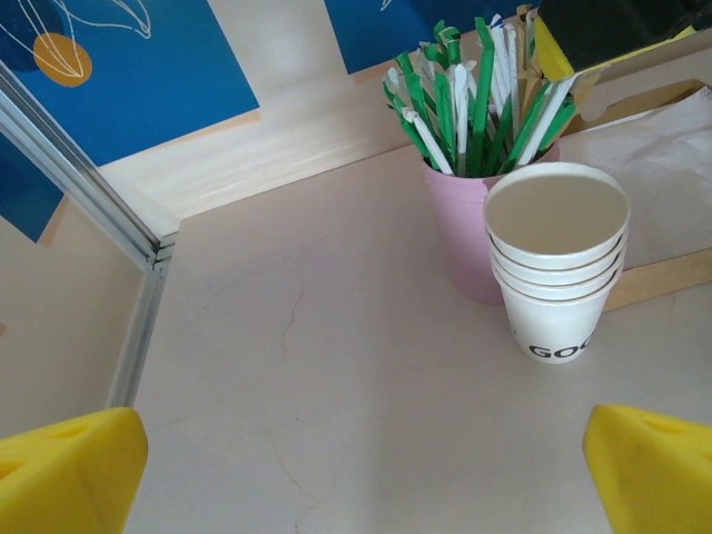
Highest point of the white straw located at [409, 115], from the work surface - 21.2 centimetres
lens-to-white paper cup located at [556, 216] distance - 27.3 centimetres
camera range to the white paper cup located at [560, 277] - 26.7 centimetres
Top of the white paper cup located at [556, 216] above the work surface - 15.8 centimetres
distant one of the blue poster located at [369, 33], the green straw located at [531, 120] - the blue poster
